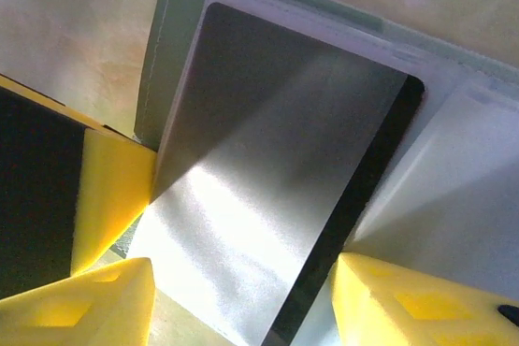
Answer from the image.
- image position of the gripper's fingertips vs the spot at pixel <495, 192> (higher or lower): Lower.
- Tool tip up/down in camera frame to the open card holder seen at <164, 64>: Up.
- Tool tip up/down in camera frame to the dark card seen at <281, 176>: Up.
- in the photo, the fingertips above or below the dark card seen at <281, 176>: Below.
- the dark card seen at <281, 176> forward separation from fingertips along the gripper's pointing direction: 0.01 m.
